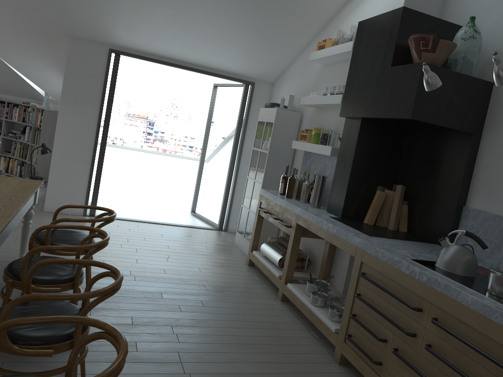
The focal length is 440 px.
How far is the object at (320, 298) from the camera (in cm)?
388.2
